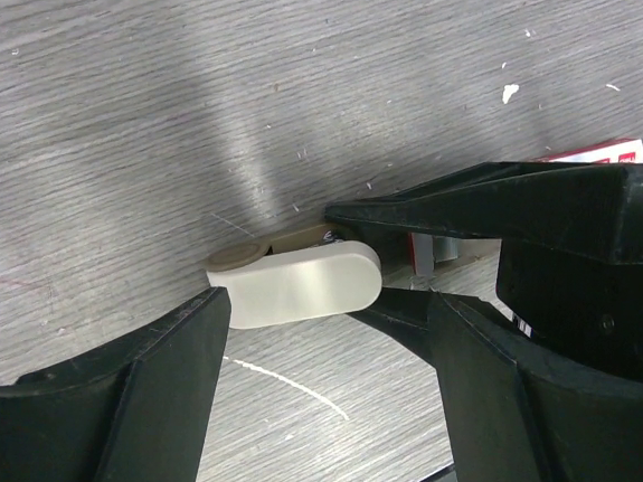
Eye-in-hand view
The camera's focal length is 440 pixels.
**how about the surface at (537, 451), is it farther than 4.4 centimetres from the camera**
yes

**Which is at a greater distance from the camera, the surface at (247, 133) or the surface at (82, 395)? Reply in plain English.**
The more distant is the surface at (247, 133).

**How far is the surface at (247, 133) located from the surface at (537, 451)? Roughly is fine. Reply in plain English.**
Approximately 15 centimetres.

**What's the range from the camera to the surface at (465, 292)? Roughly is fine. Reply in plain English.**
That's 22 centimetres.

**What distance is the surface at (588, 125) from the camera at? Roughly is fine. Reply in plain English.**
Its depth is about 22 centimetres.

